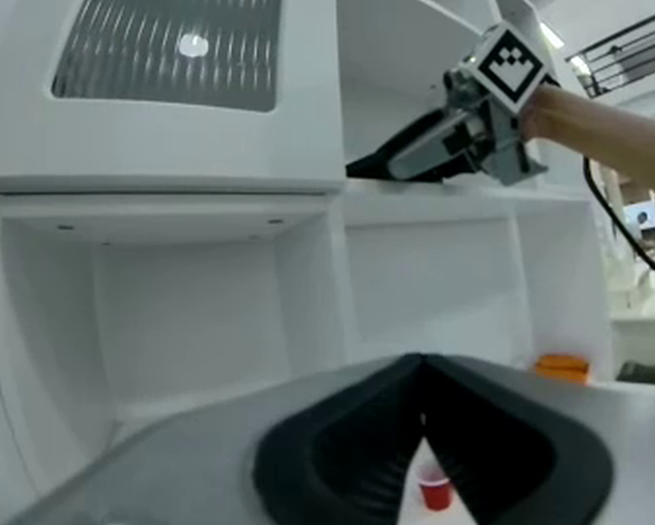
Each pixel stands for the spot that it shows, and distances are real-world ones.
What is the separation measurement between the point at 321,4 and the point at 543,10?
16.775 feet

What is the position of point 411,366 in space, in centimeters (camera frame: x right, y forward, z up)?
(2.8, 10.2, -3.8)

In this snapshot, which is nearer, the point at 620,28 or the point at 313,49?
the point at 313,49

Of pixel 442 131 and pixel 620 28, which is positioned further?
pixel 620 28

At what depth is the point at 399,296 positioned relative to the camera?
0.61 meters

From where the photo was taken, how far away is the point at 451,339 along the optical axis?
2.184 ft

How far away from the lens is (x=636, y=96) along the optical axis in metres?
1.96

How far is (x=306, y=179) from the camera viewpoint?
0.25 meters

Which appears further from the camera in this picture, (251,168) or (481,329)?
(481,329)

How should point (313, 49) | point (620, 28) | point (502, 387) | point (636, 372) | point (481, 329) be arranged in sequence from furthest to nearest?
point (620, 28) → point (636, 372) → point (481, 329) → point (313, 49) → point (502, 387)

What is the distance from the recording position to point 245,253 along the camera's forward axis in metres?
0.49

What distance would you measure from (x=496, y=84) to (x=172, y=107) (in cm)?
27.3

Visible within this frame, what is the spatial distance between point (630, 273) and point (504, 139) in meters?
1.79

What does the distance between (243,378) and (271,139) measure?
1.265 ft

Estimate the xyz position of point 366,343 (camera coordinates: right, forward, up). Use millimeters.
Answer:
(72, 579, -160)

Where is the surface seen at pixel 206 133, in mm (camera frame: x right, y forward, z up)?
(-97, 215, 95)

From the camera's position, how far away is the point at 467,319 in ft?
2.25

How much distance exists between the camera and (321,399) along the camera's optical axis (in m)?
0.09

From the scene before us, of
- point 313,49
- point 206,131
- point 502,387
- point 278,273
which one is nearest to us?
point 502,387

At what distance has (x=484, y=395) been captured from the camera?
2.90 inches

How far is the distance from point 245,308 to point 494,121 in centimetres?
43.6

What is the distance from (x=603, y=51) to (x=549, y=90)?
4920 mm

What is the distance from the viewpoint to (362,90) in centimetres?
58.7
